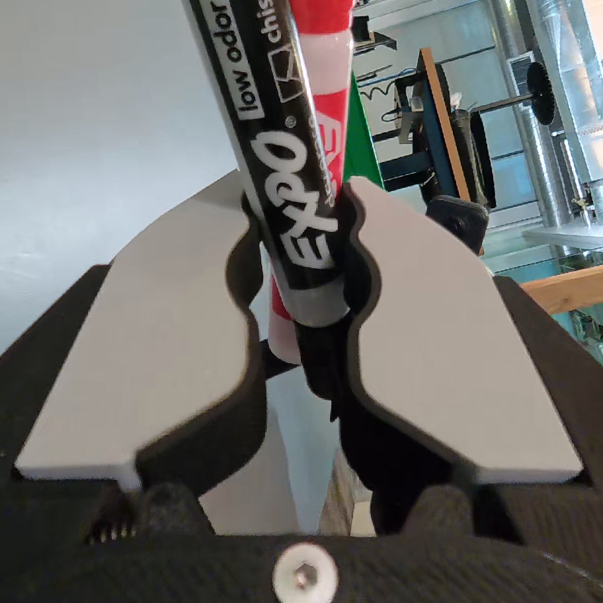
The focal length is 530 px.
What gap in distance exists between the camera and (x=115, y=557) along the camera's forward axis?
5.7 cm

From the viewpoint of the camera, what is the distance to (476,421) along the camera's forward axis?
7.2 centimetres

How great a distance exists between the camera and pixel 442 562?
56 millimetres

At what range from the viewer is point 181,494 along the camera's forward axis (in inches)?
2.55

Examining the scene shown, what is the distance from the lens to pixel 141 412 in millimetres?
74

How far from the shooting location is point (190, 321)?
8.6cm

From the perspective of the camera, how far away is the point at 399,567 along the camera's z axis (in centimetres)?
5.6

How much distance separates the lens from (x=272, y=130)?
9.2cm

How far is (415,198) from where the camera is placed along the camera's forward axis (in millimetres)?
3722
